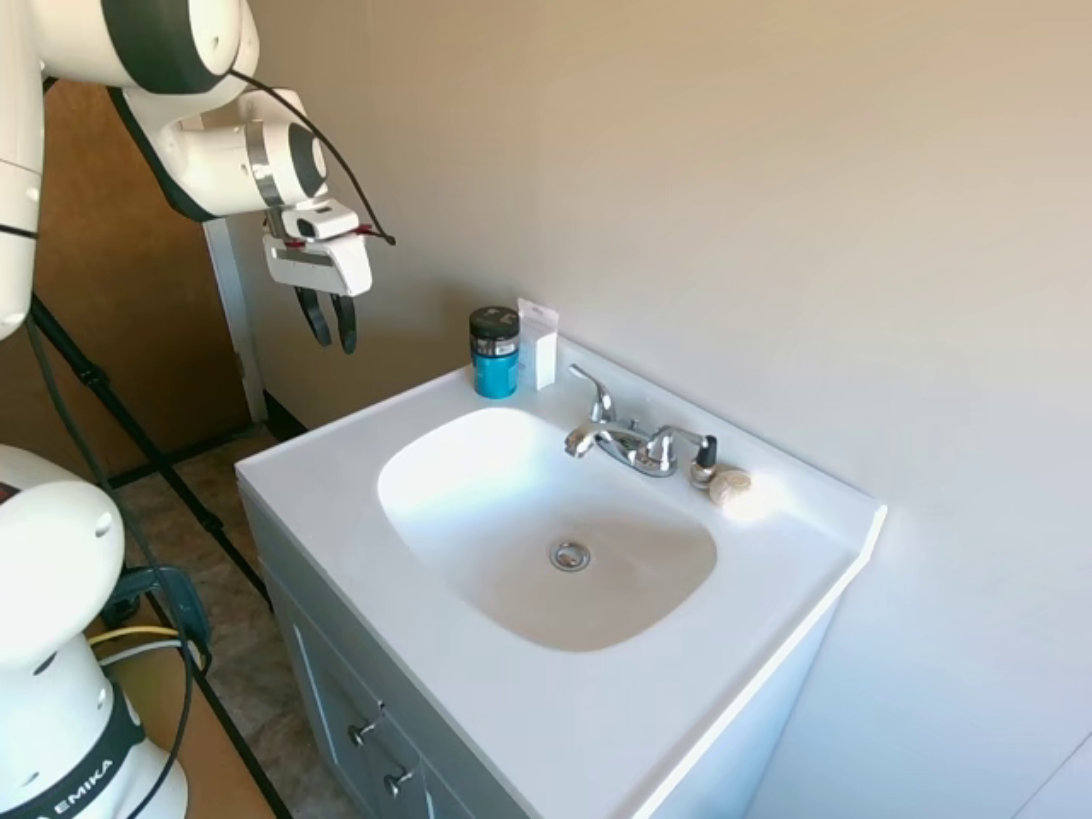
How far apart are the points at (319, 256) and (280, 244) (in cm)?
8.7
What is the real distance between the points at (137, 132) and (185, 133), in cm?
11.5
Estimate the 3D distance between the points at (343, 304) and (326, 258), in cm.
7.4
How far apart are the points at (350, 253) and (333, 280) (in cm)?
5.0
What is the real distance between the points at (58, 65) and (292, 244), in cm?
50.7
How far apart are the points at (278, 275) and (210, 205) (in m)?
0.220
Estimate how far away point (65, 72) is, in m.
0.396
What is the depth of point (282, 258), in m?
0.947
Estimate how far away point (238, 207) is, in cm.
76.9
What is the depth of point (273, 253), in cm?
95.6
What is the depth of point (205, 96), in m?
0.567
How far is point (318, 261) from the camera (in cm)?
89.7
